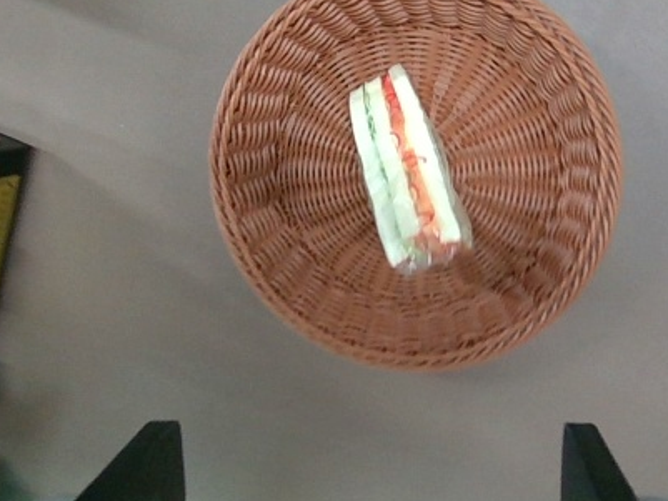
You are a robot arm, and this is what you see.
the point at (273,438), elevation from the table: 0 millimetres
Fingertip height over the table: 359 millimetres
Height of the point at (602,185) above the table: 57 millimetres
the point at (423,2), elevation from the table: 33 millimetres
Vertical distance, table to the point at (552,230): 19 millimetres
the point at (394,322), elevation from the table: 29 millimetres
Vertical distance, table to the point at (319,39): 28 millimetres
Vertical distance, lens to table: 505 millimetres
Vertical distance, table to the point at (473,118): 16 millimetres
